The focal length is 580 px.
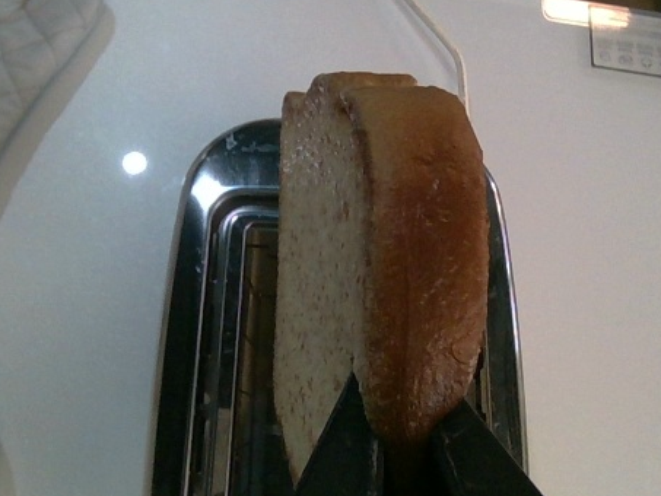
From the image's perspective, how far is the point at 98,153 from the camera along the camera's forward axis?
471 mm

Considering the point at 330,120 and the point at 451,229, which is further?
the point at 330,120

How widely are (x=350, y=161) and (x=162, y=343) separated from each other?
0.177 metres

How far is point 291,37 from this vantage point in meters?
0.523

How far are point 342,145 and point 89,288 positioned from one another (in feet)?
1.266

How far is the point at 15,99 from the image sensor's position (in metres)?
0.446

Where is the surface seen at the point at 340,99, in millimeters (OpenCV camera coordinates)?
(2, -26, 103)

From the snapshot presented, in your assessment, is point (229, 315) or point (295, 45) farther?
point (295, 45)

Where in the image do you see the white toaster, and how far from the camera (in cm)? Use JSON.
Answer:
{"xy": [196, 324], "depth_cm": 24.7}

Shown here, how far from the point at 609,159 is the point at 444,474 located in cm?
51.6

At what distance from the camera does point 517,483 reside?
0.068 m

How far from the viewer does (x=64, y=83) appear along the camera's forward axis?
0.487 metres

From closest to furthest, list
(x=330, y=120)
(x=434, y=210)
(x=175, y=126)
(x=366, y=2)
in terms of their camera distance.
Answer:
1. (x=434, y=210)
2. (x=330, y=120)
3. (x=175, y=126)
4. (x=366, y=2)

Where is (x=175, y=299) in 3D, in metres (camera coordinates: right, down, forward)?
(-0.066, 0.022, 0.250)

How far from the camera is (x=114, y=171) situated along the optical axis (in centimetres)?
46.8

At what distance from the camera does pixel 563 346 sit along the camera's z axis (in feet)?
1.511

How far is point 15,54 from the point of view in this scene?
45.7cm
